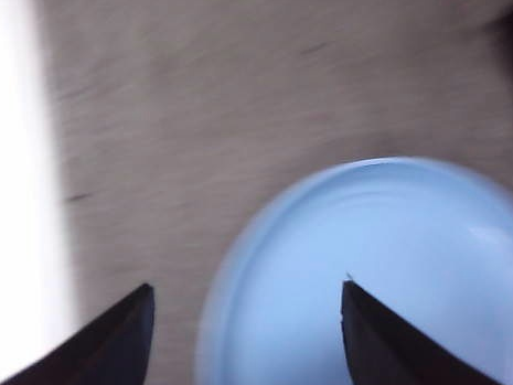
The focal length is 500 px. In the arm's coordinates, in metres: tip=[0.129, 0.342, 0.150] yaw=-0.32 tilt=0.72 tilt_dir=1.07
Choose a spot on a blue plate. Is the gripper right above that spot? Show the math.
Blue plate: pixel (426, 232)
Where the gripper would land: (205, 326)
Offset right in the image ~ 0.117 m
Offset up in the image ~ 0.051 m
Image right, in the arm's axes = (cos(yaw), sin(yaw)) = (cos(-0.32), sin(-0.32)) = (0.949, -0.315)
Image up, in the arm's axes = (-sin(yaw), cos(yaw)) = (0.315, 0.949)
Move = offset right * image right + offset up * image up = 0.117 * (0.949, -0.315) + 0.051 * (0.315, 0.949) = (0.127, 0.012) m
Target = tip + move = (0.129, 0.342) + (0.127, 0.012) = (0.256, 0.354) m
Distance to move = sqrt(0.127**2 + 0.012**2) = 0.128 m
Lined up (within 0.02 m)? 0.128 >= 0.02, so no
